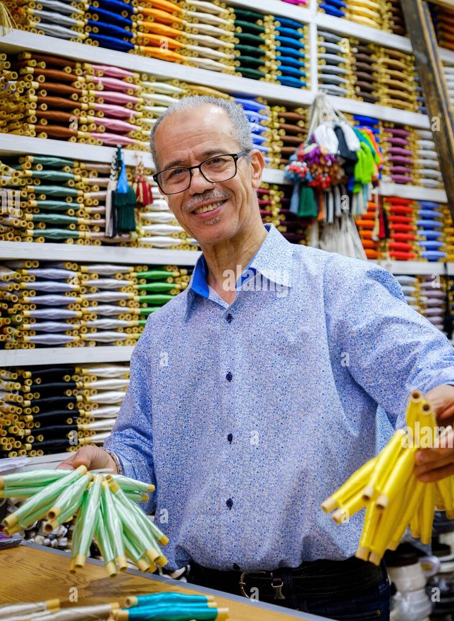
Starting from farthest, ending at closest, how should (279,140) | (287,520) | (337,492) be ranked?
(279,140), (287,520), (337,492)

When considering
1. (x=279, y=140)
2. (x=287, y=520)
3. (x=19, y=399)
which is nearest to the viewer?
(x=287, y=520)

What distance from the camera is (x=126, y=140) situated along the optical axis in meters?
3.69

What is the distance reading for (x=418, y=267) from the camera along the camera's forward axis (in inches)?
195

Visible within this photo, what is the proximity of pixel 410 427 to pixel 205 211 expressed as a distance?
90 cm

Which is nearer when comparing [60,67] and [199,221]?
[199,221]

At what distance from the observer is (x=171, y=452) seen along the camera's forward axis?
2.10 m

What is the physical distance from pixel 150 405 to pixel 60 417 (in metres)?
1.25

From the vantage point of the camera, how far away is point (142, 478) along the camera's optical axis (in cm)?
212

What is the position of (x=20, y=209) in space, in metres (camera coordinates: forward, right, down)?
(3.36, -0.85, -0.42)

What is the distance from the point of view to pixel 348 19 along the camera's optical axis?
15.8ft

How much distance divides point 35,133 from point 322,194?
1.59 meters

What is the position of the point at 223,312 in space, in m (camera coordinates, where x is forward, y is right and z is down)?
(2.12, -0.01, 0.01)

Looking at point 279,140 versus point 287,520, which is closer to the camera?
point 287,520

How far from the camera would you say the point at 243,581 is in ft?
6.33

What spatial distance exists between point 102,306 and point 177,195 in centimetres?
162

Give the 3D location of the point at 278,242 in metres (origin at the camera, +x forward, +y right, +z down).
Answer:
(2.14, 0.14, -0.18)

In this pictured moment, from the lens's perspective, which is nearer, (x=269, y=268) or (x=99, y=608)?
(x=99, y=608)

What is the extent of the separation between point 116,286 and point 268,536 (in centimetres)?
201

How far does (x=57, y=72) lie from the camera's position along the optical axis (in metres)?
3.45

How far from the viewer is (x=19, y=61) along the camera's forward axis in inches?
134

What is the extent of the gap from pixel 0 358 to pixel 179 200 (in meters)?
1.45

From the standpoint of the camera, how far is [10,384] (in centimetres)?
324
